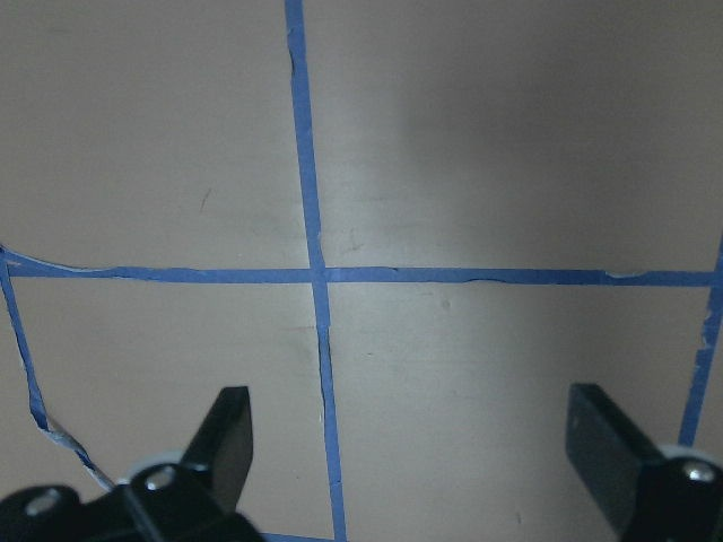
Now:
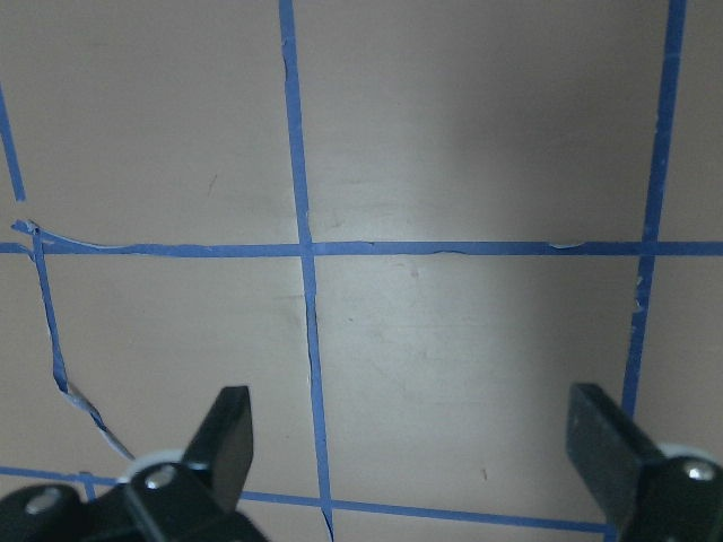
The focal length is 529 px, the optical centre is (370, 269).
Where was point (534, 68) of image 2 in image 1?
[599, 65]
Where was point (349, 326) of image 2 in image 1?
[368, 361]
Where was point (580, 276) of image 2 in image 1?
[639, 308]
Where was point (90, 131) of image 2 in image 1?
[58, 137]
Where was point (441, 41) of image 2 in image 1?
[484, 31]
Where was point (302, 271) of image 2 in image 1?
[313, 300]
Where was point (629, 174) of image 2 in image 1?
[706, 193]
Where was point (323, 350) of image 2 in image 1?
[338, 386]
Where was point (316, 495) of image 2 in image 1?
[330, 536]
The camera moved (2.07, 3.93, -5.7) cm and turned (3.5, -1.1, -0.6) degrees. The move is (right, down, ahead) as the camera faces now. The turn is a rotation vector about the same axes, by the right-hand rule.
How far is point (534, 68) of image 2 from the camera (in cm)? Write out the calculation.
In image 1: (599, 65)
Lens distortion: small
With the camera's turn undone = (599, 65) rotated by (-3.5, 1.1, 0.6) degrees = (608, 102)
Parallax in x = 608 - 534 = 74 px
Pixels from centre = 608 - 370 = 238 px
Depth = (focal length × move right - pixels from centre × move ahead) / parallax = (529 × 2.07 - 238 × (-5.7)) / 74 = (1095.03 - (-1356.6)) / 74 = 2451.63 / 74 = 33.1 cm
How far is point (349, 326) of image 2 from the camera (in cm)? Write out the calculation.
In image 1: (368, 361)
Lens distortion: small
With the camera's turn undone = (368, 361) rotated by (-3.5, 1.1, 0.6) degrees = (377, 395)
Parallax in y = 395 - 326 = 69 px
Pixels from centre = 395 - 269 = 126 px
Depth = (focal length × move down - pixels from centre × move ahead) / parallax = (529 × 3.93 - 126 × (-5.7)) / 69 = (2078.97 - (-718.2)) / 69 = 2797.17 / 69 = 40.5 cm
